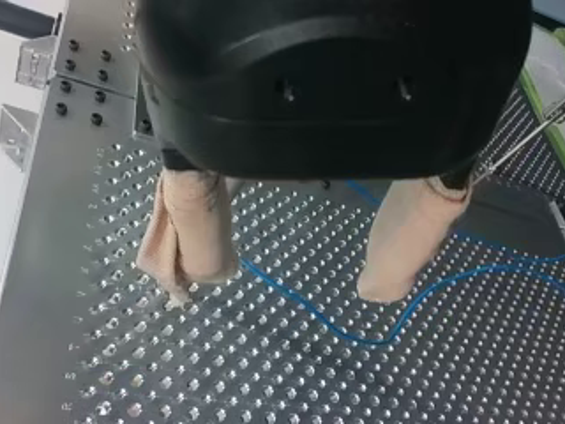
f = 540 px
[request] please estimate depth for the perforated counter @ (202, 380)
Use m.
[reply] The camera is 0.385 metres from the perforated counter @ (202, 380).
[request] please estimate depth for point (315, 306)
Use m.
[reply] The camera is 0.477 metres from point (315, 306).
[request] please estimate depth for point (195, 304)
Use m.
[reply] The camera is 0.419 metres from point (195, 304).
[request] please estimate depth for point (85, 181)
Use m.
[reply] The camera is 0.439 metres from point (85, 181).
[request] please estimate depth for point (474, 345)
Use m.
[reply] The camera is 0.550 metres from point (474, 345).
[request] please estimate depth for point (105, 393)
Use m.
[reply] The camera is 0.348 metres from point (105, 393).
